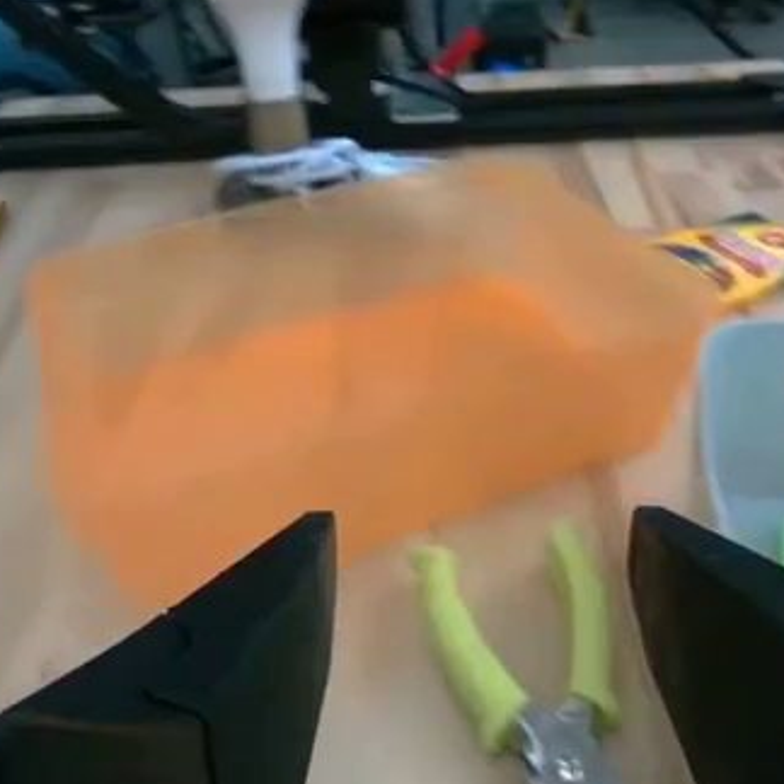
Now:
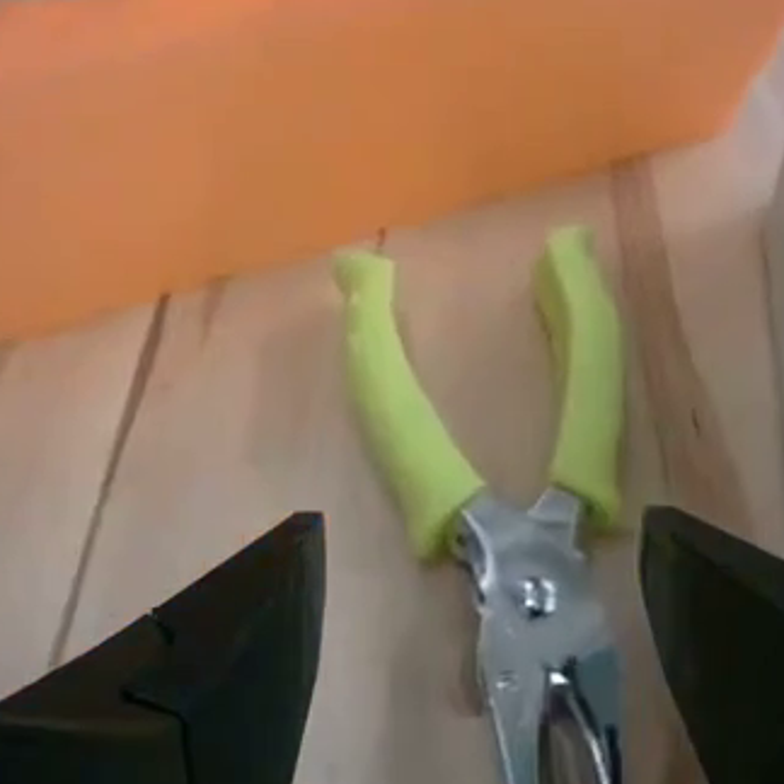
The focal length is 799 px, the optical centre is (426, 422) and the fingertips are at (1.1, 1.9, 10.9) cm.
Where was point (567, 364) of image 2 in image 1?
[573, 613]
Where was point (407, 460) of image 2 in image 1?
[473, 683]
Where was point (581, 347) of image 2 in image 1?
[581, 601]
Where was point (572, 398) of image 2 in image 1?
[578, 637]
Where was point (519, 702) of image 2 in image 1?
out of view
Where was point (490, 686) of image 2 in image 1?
out of view
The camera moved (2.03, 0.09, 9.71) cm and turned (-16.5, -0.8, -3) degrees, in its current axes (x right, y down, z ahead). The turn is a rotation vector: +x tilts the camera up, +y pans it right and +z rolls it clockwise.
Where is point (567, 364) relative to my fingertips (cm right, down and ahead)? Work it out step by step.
Same point in image 1: (573, 613)
Lens distortion: small
Without the rotation = (573, 613) rotated by (16.5, 0.8, 3) degrees = (576, 387)
Disparity in y = 387 - 364 = 23 px
Pixels from centre = 387 - 422 = -35 px
Depth = (focal length * move down - pixels from centre * move ahead) / disparity = (799 * 0.09 - (-35) * 9.71) / 23 = (71.91 - (-339.85)) / 23 = 411.76 / 23 = 17.9 cm
Right of the camera = (x - centre x) * depth / focal length = (567 - 426) * 17.9 / 799 = 3.2 cm
Down from the camera = (y - centre y) * depth / focal length = (364 - 422) * 17.9 / 799 = -1.3 cm
Offset = (right, down, depth) - fingertips = (3.2, -1.3, 17.9) - (1.1, 1.9, 10.9) = (2.1, -3.2, 7.0) cm
Between the fingers? no
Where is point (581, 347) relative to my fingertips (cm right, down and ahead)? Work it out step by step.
Same point in image 1: (581, 601)
Lens distortion: small
Without the rotation = (581, 601) rotated by (16.5, 0.8, 3) degrees = (585, 376)
Disparity in y = 376 - 347 = 29 px
Pixels from centre = 376 - 422 = -46 px
Depth = (focal length * move down - pixels from centre * move ahead) / disparity = (799 * 0.09 - (-46) * 9.71) / 29 = (71.91 - (-446.66)) / 29 = 518.57 / 29 = 17.9 cm
Right of the camera = (x - centre x) * depth / focal length = (581 - 426) * 17.9 / 799 = 3.5 cm
Down from the camera = (y - centre y) * depth / focal length = (347 - 422) * 17.9 / 799 = -1.7 cm
Offset = (right, down, depth) - fingertips = (3.5, -1.7, 17.9) - (1.1, 1.9, 10.9) = (2.4, -3.6, 7.0) cm
Between the fingers? no
